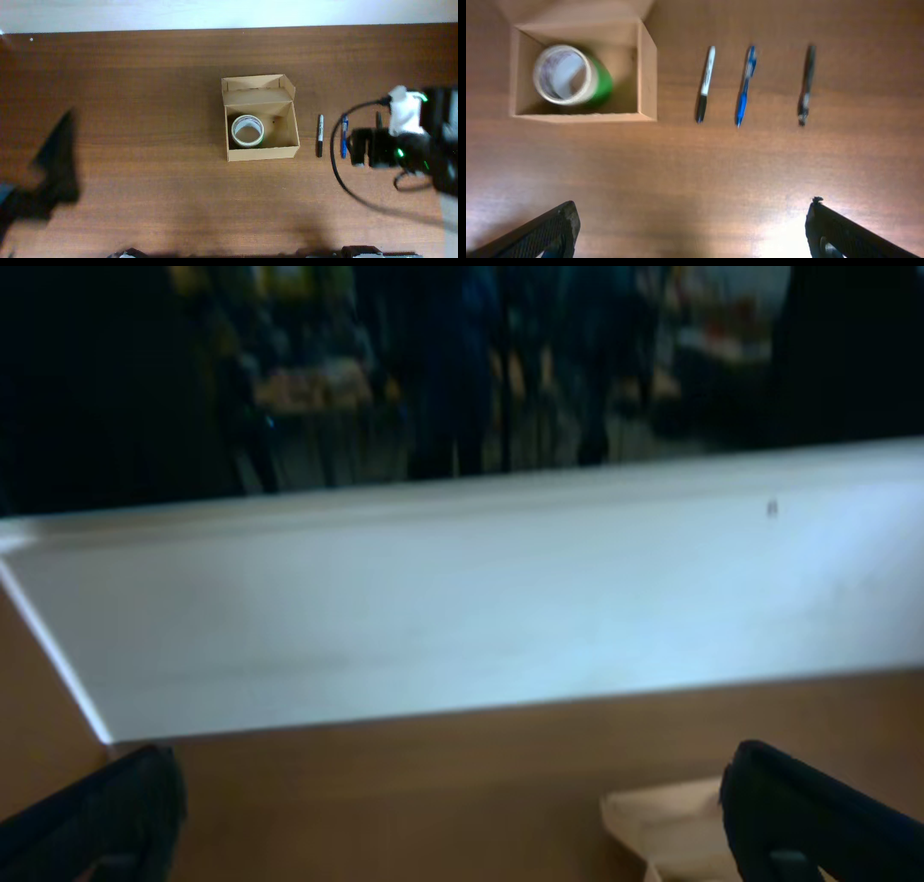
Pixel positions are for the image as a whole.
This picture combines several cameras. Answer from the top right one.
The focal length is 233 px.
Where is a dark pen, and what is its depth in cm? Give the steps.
Location: (806, 82)
Edges: (800, 125), (811, 44)
Size in pixels = √((811 - 800)² + (125 - 44)²) = 82 px
Actual size ≈ 14.3 cm
Depth = focal length · actual size / size in pixels = 233 · 14.3 / 82 = 40.6 cm
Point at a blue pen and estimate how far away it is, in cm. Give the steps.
Location: (744, 85)
Edges: (738, 127), (754, 47)
Size in pixels = √((754 - 738)² + (127 - 47)²) = 82 px
Actual size ≈ 14.4 cm
Depth = focal length · actual size / size in pixels = 233 · 14.4 / 82 = 40.9 cm
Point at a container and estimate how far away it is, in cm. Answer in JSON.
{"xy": [645, 79], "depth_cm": 34.2}
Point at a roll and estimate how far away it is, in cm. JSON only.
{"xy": [565, 71], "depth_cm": 40.9}
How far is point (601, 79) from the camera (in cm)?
38.9
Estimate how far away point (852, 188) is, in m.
0.39
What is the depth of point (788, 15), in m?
0.41
